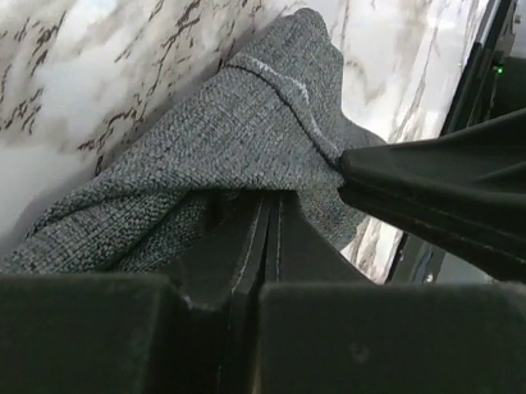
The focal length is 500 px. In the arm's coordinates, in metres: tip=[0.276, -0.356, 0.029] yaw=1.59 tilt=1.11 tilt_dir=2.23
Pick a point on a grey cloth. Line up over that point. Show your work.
Grey cloth: pixel (264, 126)
Going straight down, the gripper lands at: (273, 189)
Error right in the image ≈ -0.015 m
Error up in the image ≈ 0.025 m
Image right, in the arm's axes = (cos(yaw), sin(yaw)) = (cos(1.59), sin(1.59)) = (-0.019, 1.000)
Image up, in the arm's axes = (-sin(yaw), cos(yaw)) = (-1.000, -0.019)
Move = error right * image right + error up * image up = -0.015 * (-0.019, 1.000) + 0.025 * (-1.000, -0.019) = (-0.025, -0.015) m
Goal = tip + move = (0.276, -0.356) + (-0.025, -0.015) = (0.251, -0.371) m
Length of the move = sqrt((-0.025)^2 + (-0.015)^2) = 0.029 m
Lined up before moving (within 0.02 m)? 0.029 >= 0.02, so no
